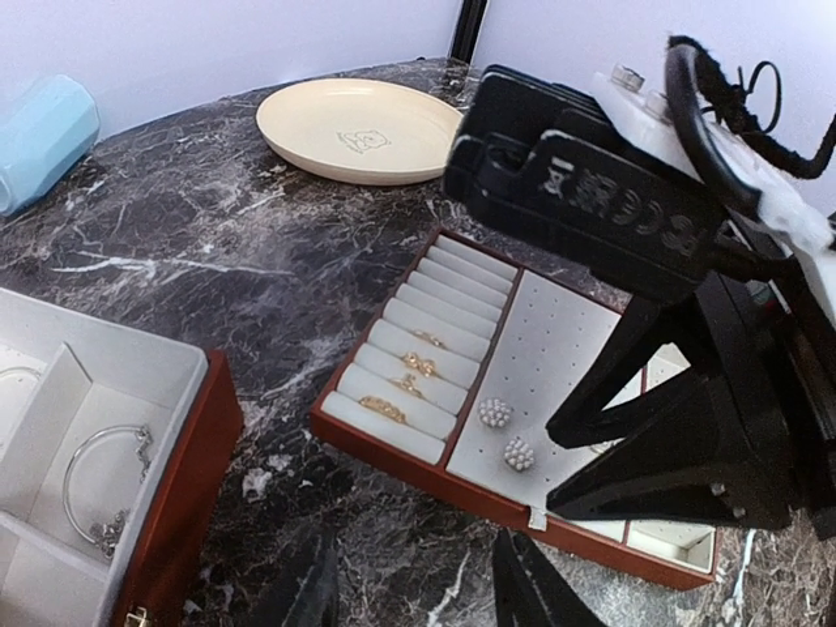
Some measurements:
**Question:** Which of the tiny silvery earring seen at (x=494, y=412) and the cream plate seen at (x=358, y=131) is closer to the fingertips? Return JSON.
**Answer:** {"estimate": "tiny silvery earring"}

